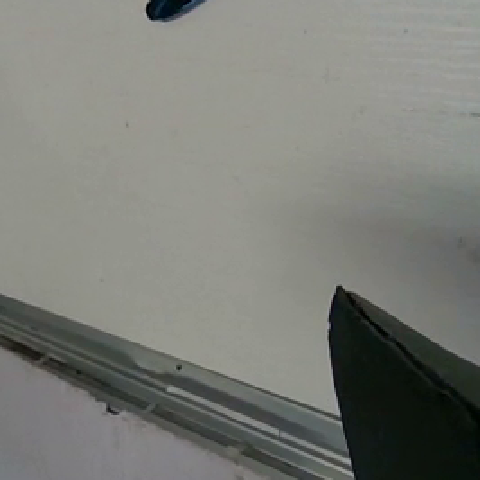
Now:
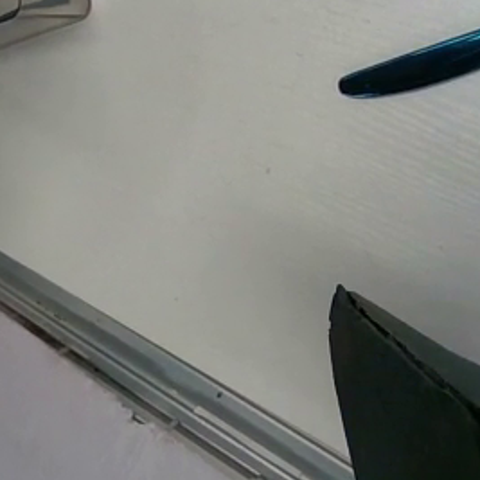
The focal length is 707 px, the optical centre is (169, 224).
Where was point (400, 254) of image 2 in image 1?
[264, 169]
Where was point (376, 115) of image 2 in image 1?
[192, 32]
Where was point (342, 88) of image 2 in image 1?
[150, 15]
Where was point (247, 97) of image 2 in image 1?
[85, 57]
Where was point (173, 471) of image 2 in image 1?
[157, 456]
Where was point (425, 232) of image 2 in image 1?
[277, 138]
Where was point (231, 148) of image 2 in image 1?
[90, 112]
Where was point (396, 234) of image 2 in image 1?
[253, 149]
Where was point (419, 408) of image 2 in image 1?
on the gripper
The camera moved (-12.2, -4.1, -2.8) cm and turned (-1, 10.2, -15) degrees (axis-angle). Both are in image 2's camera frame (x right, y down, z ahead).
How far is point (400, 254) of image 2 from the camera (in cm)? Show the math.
Same point in image 1: (264, 169)
Lens distortion: small
Without the rotation = (264, 169) rotated by (1, -10.2, 15) degrees = (152, 167)
Shift in x = 152 - 400 = -248 px
Pixels from centre = 152 - 169 = -17 px
Depth = (focal length × move right - pixels from centre × move ahead) / shift = (707 × (-12.2) - (-17) × (-2.8)) / (-248) = (-8625.4 - 47.6) / (-248) = -8673 / (-248) = 35.0 cm
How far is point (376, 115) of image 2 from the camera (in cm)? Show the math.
Same point in image 1: (192, 32)
Lens distortion: small
Without the rotation = (192, 32) rotated by (1, -10.2, 15) degrees = (118, 14)
Shift in x = 118 - 376 = -258 px
Pixels from centre = 118 - 169 = -51 px
Depth = (focal length × move right - pixels from centre × move ahead) / shift = (707 × (-12.2) - (-51) × (-2.8)) / (-258) = (-8625.4 - 142.8) / (-258) = -8768.2 / (-258) = 34.0 cm
